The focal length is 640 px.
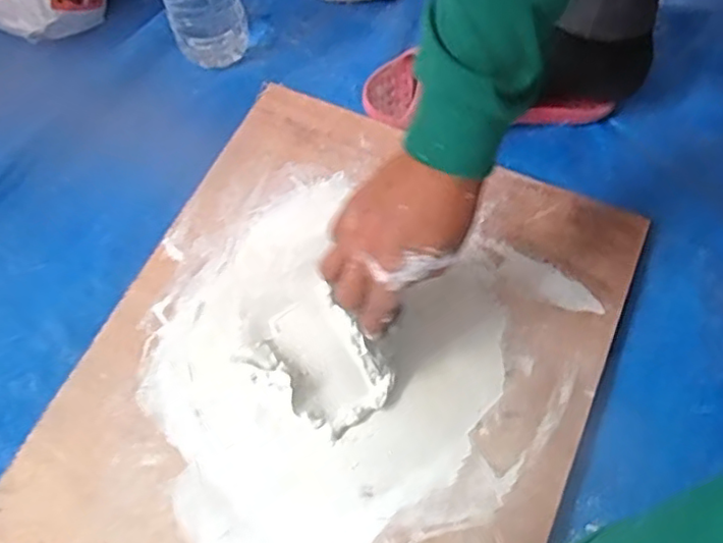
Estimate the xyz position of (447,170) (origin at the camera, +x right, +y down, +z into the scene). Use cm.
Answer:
(6.0, -6.8, 44.1)

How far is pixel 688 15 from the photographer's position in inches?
28.53

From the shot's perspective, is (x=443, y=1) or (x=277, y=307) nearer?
(x=443, y=1)

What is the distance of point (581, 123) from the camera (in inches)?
26.99

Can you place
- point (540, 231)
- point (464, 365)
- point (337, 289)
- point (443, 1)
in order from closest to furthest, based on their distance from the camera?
point (443, 1) → point (337, 289) → point (464, 365) → point (540, 231)

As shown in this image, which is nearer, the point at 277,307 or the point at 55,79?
the point at 277,307

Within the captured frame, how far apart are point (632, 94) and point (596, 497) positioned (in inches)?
17.16

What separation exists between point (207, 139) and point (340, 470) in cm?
38.2

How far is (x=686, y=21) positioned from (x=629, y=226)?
27.9 cm

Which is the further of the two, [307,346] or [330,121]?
[330,121]

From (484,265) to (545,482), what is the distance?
207mm

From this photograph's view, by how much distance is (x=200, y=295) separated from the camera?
0.60m

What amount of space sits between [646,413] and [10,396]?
555mm

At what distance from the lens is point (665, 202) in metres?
0.64

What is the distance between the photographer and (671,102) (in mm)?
691

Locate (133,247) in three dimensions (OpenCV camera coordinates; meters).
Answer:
(-0.219, -0.022, 0.640)

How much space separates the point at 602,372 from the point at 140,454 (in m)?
0.40

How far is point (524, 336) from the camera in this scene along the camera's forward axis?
560 mm

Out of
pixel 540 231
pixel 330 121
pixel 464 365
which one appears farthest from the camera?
pixel 330 121

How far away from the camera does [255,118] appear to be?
0.68 meters

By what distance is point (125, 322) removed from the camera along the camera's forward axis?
58.2 cm

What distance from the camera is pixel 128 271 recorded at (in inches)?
24.73

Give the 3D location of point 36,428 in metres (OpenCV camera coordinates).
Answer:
(-0.265, 0.130, 0.534)
